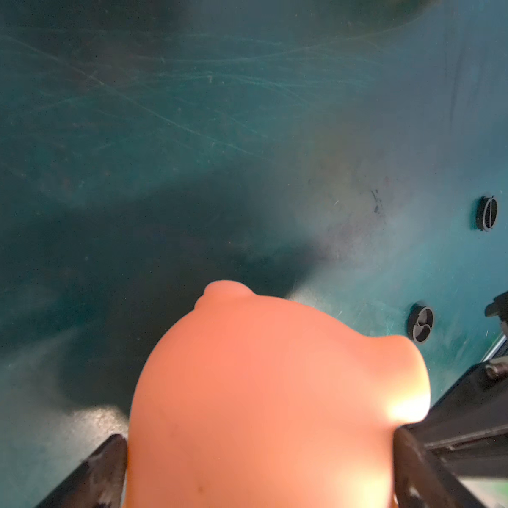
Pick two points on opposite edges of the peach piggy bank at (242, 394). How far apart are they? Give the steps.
True span ≈ 9.6 cm
Opposite edges: (134, 394), (429, 394)
Span in pixels = 429 − 134 = 295 px
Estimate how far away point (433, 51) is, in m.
0.213
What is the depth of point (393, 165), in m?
0.213
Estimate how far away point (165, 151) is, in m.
0.128
